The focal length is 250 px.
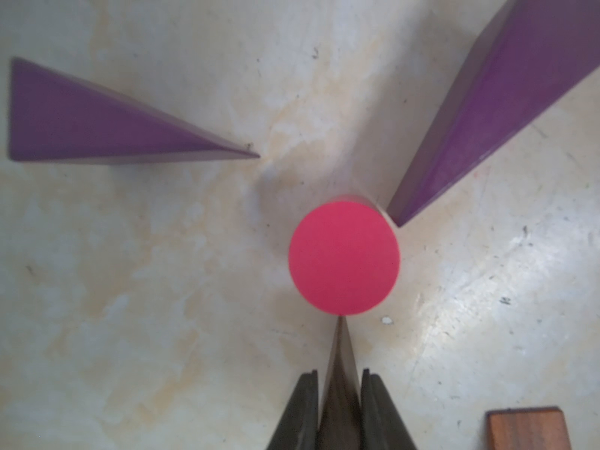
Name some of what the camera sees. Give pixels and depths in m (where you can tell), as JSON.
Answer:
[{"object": "upright pink cylinder", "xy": [344, 255], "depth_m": 0.063}, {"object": "dark brown wedge", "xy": [340, 360]}]

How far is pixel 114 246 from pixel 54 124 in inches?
2.05

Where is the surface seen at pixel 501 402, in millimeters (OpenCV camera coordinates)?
(84, 69, 91)

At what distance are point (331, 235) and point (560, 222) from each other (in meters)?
0.083

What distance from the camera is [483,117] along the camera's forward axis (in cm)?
5.7

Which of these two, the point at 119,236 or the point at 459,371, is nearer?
the point at 459,371

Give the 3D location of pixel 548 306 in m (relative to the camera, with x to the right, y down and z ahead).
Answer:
(0.093, 0.029, 0.081)

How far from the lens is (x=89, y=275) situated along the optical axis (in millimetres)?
120

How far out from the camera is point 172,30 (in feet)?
0.308

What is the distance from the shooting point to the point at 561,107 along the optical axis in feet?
0.234

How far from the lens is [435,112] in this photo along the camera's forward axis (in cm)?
7.9

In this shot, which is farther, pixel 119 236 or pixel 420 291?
pixel 119 236

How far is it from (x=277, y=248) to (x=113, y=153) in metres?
0.054

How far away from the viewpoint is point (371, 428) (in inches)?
2.48

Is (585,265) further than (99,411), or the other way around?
(99,411)

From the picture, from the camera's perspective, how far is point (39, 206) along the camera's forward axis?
0.118 m

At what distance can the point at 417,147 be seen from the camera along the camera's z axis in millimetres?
82

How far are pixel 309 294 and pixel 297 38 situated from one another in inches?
3.02
